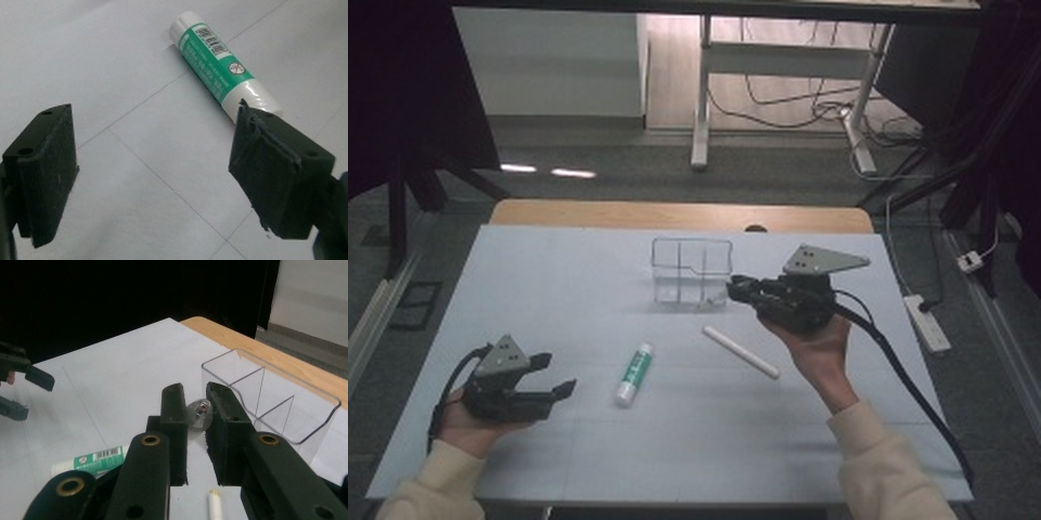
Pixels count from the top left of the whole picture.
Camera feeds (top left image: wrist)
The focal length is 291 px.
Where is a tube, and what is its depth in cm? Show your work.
Pixel: (219, 66)
Opposite edges: (207, 85), (237, 59)
Span in the image = sqrt((237 - 207)^2 + (85 - 59)^2) = 40 px
Actual span ≈ 2.3 cm
Distance = focal length * actual span / span in the image = 291 * 2.3 / 40 = 16.7 cm
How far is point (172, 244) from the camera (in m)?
0.14
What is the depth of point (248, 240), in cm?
14.7
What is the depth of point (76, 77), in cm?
19.7
